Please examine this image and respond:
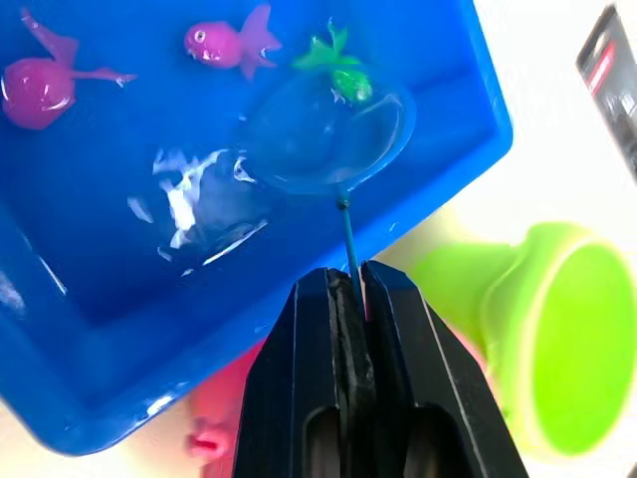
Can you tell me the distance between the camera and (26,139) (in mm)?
134

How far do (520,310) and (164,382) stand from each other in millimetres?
146

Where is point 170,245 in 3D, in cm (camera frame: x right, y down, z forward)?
(-6.2, 0.4, 16.2)

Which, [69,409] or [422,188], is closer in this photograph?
[69,409]

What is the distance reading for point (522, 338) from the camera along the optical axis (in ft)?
0.548

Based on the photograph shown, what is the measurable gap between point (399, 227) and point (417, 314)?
0.094 meters

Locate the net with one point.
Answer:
[323,138]

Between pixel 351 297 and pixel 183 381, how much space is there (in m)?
0.066

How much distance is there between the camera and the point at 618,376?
20.9cm

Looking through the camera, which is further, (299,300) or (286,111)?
(286,111)

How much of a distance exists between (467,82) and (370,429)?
165mm

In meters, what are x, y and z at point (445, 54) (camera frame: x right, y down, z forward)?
(0.058, -0.083, 0.177)

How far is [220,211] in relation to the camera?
171mm

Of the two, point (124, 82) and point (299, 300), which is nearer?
point (299, 300)

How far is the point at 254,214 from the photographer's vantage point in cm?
17.7

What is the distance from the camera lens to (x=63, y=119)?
0.457 ft

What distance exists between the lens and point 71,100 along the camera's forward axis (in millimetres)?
139

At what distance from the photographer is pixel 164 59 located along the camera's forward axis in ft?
0.518

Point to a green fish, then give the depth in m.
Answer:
(342, 75), 0.181 m
